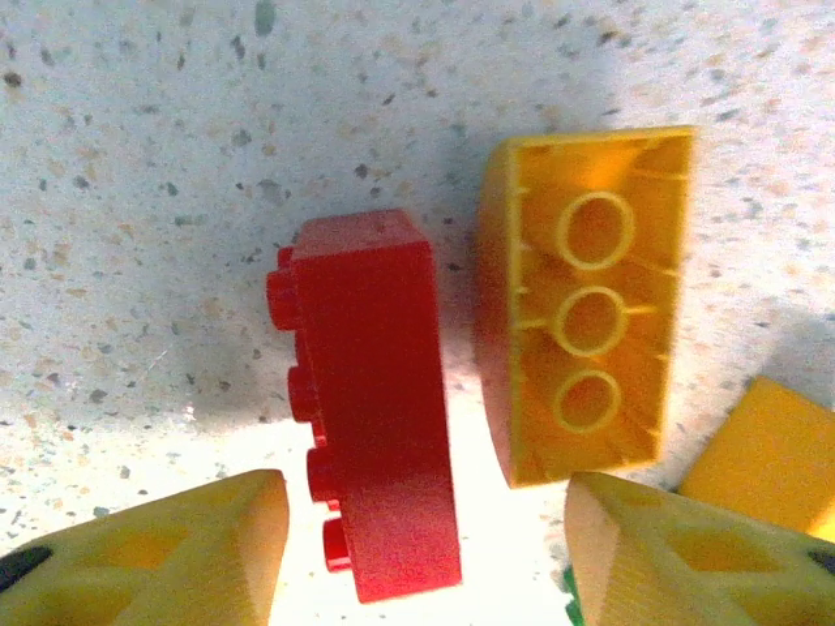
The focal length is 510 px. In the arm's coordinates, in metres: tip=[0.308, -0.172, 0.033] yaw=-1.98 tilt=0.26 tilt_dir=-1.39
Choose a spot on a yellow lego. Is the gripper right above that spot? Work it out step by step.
Yellow lego: at (581, 214)
Where the gripper would land: (424, 498)
Gap right in the image ~ 0.031 m
Gap up in the image ~ 0.049 m
Image right, in the arm's axes = (cos(yaw), sin(yaw)) = (cos(-1.98), sin(-1.98)) = (-0.398, -0.917)
Image up, in the arm's axes = (-sin(yaw), cos(yaw)) = (0.917, -0.398)
Move = gap right * image right + gap up * image up = 0.031 * (-0.398, -0.917) + 0.049 * (0.917, -0.398) = (0.033, -0.048) m
New position = tip + move = (0.308, -0.172) + (0.033, -0.048) = (0.341, -0.220) m
Length of the move = sqrt(0.033**2 + (-0.048)**2) = 0.058 m
Lined up (within 0.02 m)? 0.058 >= 0.02, so no
